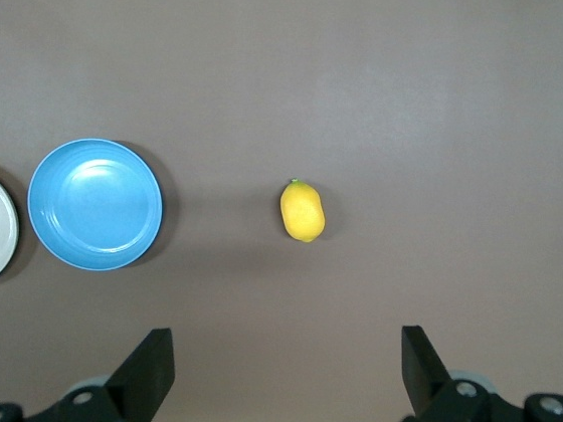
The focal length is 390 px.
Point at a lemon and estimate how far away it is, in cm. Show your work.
Pixel: (304, 218)
Endpoints: (294, 179), (309, 241)
Size in pixels = √((309 - 294)² + (241 - 179)²) = 64 px
Actual size ≈ 9.1 cm
Depth = focal length × actual size / size in pixels = 390 × 9.1 / 64 = 55.5 cm
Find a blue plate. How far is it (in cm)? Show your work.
Pixel: (94, 193)
Endpoints: (28, 204), (161, 204)
Size in pixels = 161 - 28 = 133 px
Actual size ≈ 19.4 cm
Depth = focal length × actual size / size in pixels = 390 × 19.4 / 133 = 56.9 cm
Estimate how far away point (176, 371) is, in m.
0.627
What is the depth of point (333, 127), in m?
0.585
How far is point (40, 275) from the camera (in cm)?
61.1
